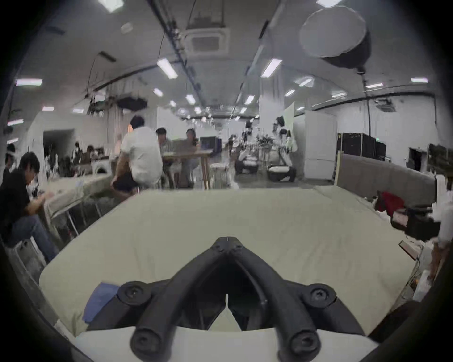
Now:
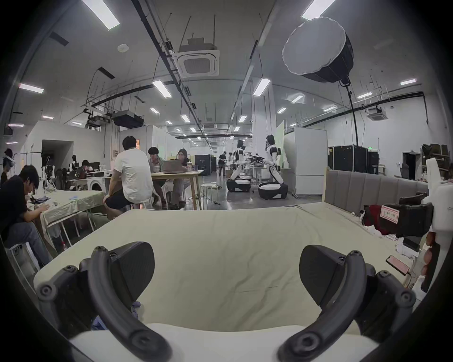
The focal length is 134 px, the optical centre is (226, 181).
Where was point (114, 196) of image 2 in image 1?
[121, 179]
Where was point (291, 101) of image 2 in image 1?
[299, 85]
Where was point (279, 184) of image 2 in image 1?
[288, 166]
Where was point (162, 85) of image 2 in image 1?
[168, 65]
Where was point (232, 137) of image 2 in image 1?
[237, 119]
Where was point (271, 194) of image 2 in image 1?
[279, 177]
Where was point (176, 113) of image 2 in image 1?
[181, 94]
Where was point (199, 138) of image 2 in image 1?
[203, 119]
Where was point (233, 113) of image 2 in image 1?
[239, 94]
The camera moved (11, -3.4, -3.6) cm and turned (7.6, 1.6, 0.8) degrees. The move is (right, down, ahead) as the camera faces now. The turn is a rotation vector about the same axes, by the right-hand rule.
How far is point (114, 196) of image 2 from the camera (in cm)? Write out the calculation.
Match in image 1: (121, 179)
Lens distortion: too large to triangulate
Depth ≈ 126.8 cm
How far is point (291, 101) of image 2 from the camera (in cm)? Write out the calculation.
Match in image 1: (299, 85)
Lens distortion: too large to triangulate
Depth ≈ 620.5 cm
